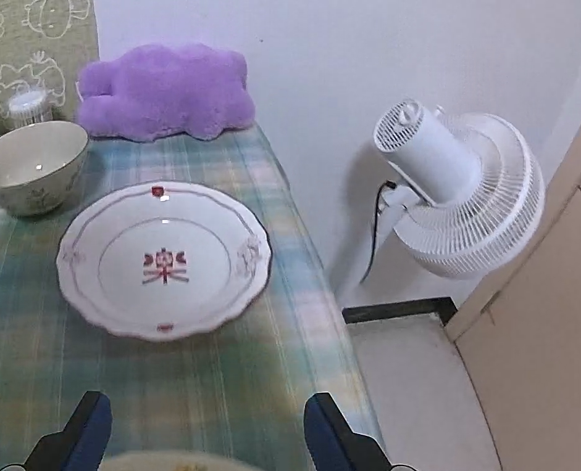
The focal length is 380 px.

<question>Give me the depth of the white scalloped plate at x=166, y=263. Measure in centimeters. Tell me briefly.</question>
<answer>Roughly 31.1 centimeters.</answer>
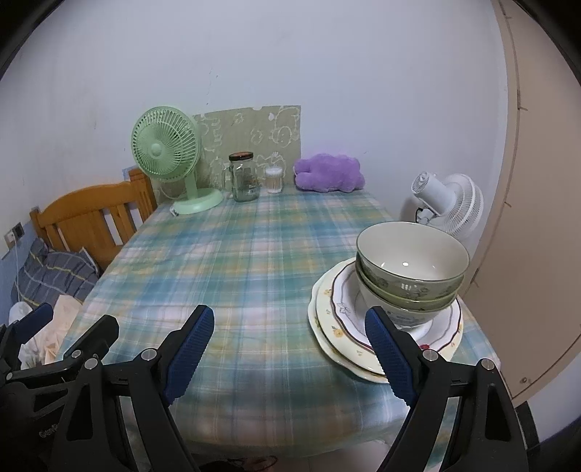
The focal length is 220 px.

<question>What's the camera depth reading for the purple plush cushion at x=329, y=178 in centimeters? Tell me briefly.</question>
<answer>The camera is 65.6 centimeters from the purple plush cushion at x=329, y=178.</answer>
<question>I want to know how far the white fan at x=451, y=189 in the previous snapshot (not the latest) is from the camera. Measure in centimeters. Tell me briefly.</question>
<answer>52.7 centimeters.</answer>
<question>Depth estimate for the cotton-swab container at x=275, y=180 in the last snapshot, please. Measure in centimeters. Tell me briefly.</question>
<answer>About 66.4 centimeters from the camera.</answer>
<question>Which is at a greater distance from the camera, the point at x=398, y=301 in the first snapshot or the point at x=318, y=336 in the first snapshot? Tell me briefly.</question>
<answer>I think the point at x=398, y=301 in the first snapshot.</answer>
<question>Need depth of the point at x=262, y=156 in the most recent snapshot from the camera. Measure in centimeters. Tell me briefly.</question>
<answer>69.7 centimeters.</answer>
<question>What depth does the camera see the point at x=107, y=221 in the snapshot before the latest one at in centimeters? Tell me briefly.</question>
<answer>It's about 31.3 centimeters away.</answer>
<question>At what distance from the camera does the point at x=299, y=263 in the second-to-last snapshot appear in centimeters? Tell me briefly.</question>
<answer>34.9 centimeters, roughly.</answer>
